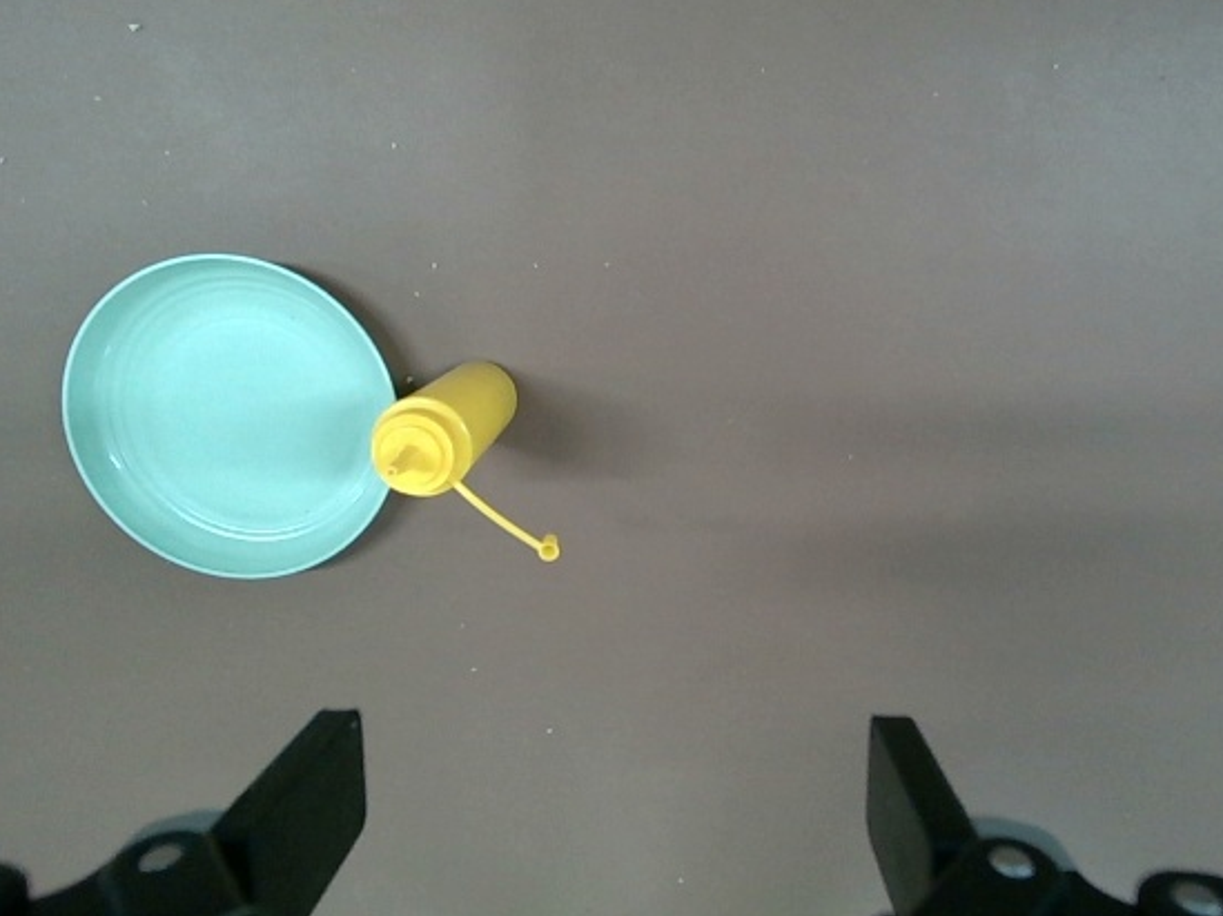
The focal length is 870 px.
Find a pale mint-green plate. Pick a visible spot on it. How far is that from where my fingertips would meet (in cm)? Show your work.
Where the fingertips would meet: pixel (624, 734), depth ≈ 16.4 cm
Pale mint-green plate: pixel (226, 393), depth ≈ 52.8 cm
Forward = object depth − fingertip depth = 52.8 − 16.4 = 36.4 cm
Right of the fingertips ≈ -26.9 cm
Down from the fingertips ≈ -7.6 cm
Total distance = √(forward² + right² + down²) = √(36.4² + (-26.9)² + (-7.6)²) = 45.9 cm
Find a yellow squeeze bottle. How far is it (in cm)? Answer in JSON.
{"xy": [435, 433], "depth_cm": 38.6}
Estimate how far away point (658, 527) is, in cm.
55.7
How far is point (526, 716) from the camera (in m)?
0.585
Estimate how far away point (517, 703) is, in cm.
58.3
